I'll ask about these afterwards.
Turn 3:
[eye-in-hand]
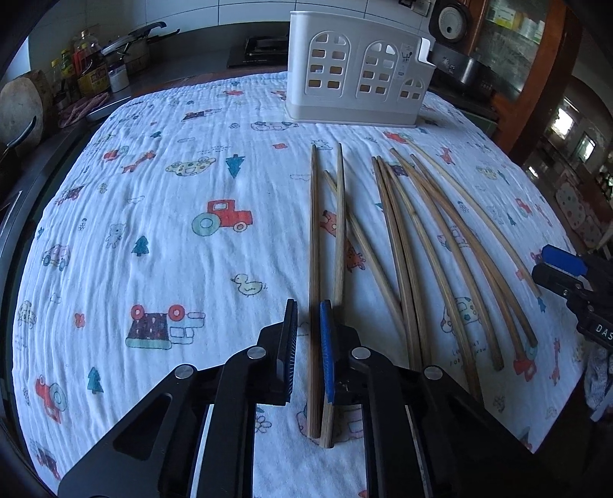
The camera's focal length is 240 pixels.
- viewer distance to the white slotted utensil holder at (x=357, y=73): 21.2cm
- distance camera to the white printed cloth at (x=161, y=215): 16.1cm
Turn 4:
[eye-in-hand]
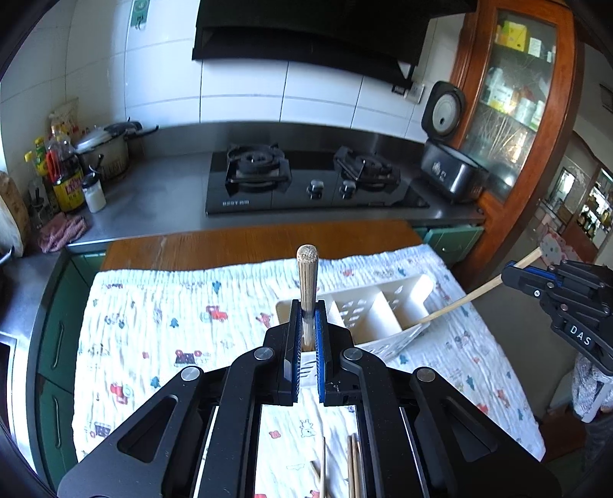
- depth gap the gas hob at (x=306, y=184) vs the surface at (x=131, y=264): 35.7cm
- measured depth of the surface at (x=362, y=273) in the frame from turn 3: 15.1cm
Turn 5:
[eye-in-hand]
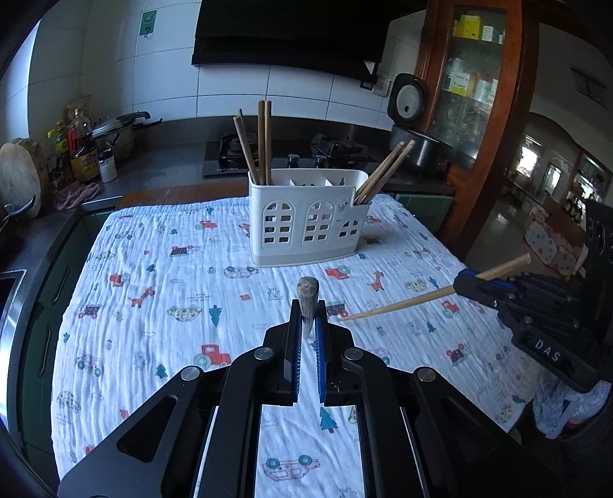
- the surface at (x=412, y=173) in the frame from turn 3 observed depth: 21.2cm
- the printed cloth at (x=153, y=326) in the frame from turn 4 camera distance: 30.0cm
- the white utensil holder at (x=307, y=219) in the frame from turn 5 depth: 34.0cm
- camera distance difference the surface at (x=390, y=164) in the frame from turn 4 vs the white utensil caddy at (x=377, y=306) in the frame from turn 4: 57.2cm
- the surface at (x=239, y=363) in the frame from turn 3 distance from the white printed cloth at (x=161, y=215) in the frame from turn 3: 14.6cm
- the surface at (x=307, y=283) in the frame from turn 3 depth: 14.3cm
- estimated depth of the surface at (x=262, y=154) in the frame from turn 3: 21.2cm
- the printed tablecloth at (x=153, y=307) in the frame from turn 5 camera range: 27.6cm
